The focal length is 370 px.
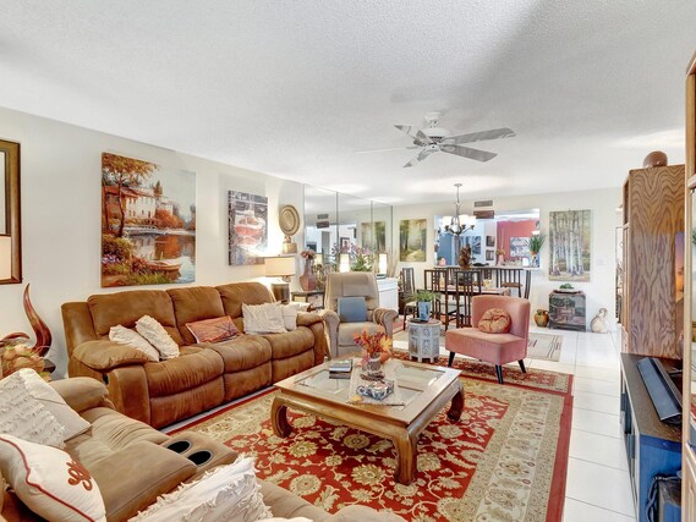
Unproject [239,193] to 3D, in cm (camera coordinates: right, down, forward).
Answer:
(-145, -90, 494)

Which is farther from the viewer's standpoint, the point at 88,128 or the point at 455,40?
the point at 88,128

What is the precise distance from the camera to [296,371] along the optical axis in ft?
12.8

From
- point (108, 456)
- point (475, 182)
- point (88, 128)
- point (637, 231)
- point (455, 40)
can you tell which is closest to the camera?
point (108, 456)

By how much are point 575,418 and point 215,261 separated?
410 cm

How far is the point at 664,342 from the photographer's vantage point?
2421mm

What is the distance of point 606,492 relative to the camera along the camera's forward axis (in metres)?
2.04

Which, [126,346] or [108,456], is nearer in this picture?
[108,456]

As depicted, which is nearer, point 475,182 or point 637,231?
point 637,231

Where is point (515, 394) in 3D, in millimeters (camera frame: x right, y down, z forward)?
(1573, 1249, 3426)

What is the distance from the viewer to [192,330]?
365 centimetres

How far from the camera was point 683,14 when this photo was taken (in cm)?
178

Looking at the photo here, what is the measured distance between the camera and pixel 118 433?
1.80 metres

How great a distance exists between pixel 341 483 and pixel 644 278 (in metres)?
2.34

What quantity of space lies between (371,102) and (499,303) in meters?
2.61

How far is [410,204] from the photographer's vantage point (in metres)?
8.17

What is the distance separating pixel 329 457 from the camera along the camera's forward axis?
239 cm

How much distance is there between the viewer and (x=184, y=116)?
317 centimetres

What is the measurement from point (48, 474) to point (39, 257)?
2820 millimetres

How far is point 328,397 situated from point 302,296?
3.34m

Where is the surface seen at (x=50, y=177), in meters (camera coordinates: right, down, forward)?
(-2.60, -0.73, 3.26)

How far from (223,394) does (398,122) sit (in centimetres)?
285

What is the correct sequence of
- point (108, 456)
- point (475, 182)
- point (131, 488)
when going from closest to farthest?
point (131, 488) < point (108, 456) < point (475, 182)
